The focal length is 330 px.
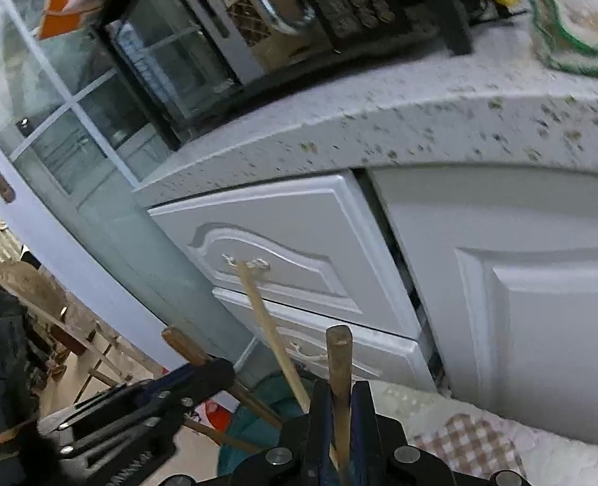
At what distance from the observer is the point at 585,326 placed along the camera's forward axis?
0.615 ft

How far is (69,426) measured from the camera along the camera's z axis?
0.129 m

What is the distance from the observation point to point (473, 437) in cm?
21.9

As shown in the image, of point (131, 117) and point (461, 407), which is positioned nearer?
point (461, 407)

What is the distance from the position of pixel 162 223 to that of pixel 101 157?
0.670 ft

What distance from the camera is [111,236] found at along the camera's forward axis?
0.575 meters

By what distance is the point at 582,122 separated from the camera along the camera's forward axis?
0.326ft

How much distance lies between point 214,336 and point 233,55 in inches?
26.72

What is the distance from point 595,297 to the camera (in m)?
0.167

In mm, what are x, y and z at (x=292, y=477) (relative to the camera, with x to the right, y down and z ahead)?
(-3, 55, 63)

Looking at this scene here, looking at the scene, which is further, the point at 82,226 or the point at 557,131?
the point at 82,226

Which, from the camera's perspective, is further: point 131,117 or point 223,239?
point 131,117

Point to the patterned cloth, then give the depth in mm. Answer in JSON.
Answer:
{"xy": [569, 484], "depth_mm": 136}

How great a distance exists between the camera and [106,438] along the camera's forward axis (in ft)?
0.359

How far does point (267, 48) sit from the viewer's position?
30.6 centimetres

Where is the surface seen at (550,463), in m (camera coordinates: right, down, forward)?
(0.206, 0.171, 0.161)

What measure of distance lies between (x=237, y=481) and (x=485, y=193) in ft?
0.672

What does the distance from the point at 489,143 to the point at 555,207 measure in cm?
6.5

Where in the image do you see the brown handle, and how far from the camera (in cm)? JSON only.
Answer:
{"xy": [183, 346], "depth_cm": 17.5}
